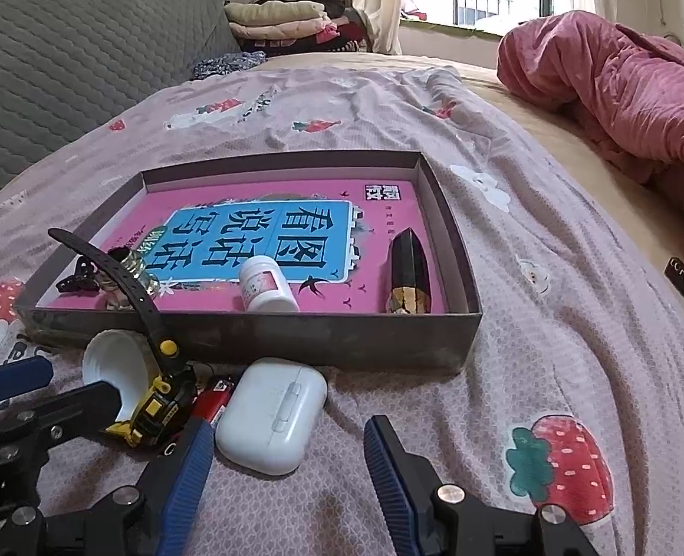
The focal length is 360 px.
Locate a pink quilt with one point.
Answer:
(648,114)

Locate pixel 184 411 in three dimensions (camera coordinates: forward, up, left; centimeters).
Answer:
(14.9, -6.2, 7.3)

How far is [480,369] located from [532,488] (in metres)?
0.07

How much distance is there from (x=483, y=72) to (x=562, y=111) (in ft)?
2.01

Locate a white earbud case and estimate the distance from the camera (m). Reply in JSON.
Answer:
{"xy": [274, 415], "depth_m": 0.152}

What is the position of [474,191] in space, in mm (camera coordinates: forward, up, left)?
(319, 84, -126)

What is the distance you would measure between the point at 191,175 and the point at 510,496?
0.39 meters

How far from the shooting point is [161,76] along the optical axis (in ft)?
3.40

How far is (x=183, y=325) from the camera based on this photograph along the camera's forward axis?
0.558 ft

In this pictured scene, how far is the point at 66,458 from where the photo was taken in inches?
5.33

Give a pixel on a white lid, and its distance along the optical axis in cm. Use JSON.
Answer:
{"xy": [115, 370], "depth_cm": 16.5}

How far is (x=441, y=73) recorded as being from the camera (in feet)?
2.30

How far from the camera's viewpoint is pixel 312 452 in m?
0.15

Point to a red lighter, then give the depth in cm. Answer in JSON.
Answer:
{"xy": [215, 398], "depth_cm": 16.5}

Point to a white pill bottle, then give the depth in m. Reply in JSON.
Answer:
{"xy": [265, 288], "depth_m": 0.181}

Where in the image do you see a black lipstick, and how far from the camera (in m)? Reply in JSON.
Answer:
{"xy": [408, 273], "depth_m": 0.197}

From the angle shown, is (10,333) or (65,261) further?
(65,261)

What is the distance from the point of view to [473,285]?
179mm

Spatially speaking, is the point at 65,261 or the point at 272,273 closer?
the point at 272,273

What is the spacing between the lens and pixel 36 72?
53.7 centimetres

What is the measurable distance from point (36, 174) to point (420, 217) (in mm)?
679

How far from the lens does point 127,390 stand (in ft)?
0.54

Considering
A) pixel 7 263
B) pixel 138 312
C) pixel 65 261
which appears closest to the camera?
pixel 138 312
